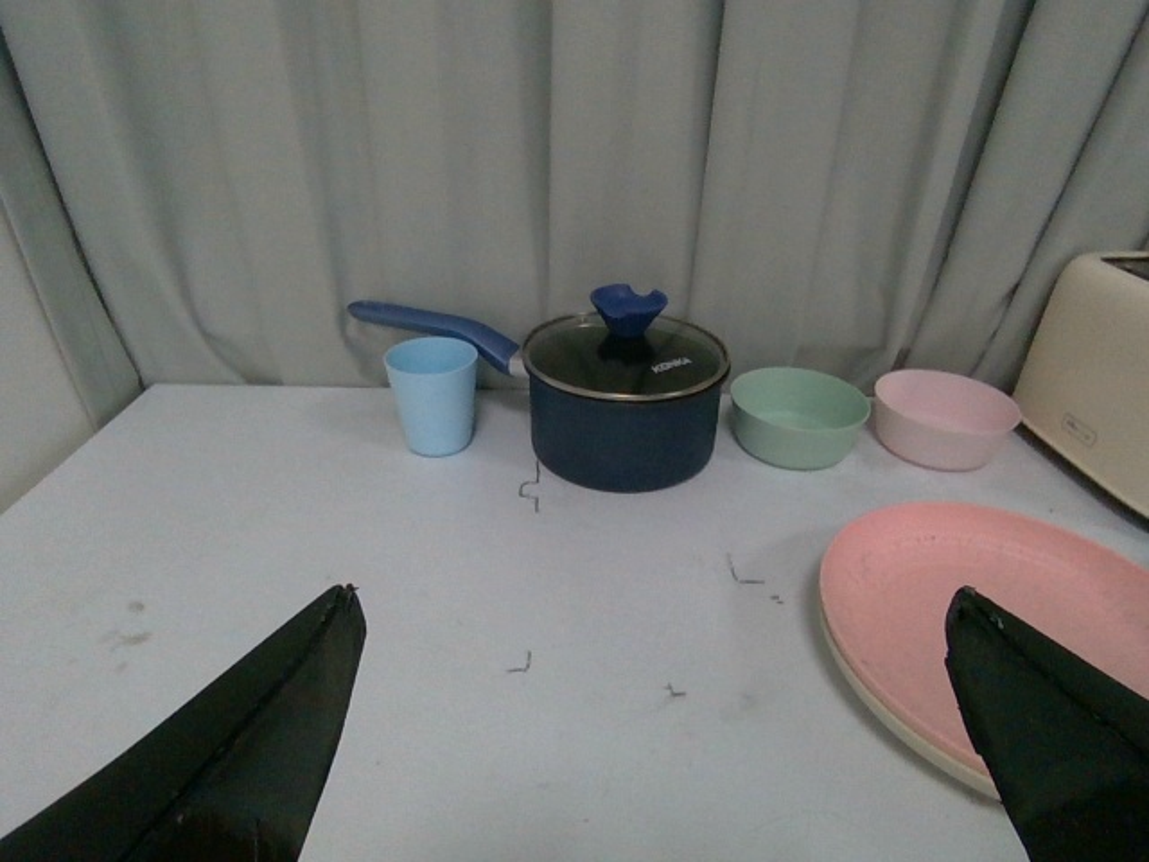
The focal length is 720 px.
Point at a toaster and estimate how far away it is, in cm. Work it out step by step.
Position in the image: (1083, 385)
Edges: (1081, 255), (1081, 471)
Apparent size = 471 − 255 = 216 px
Real size ≈ 18.2 cm
Distance from the camera = focal length × real size / apparent size = 720 × 18.2 / 216 = 60.7 cm
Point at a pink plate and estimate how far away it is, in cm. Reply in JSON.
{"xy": [894, 566], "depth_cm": 47.6}
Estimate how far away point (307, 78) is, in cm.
53.7
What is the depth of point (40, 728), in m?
0.380
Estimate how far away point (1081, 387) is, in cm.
59.1
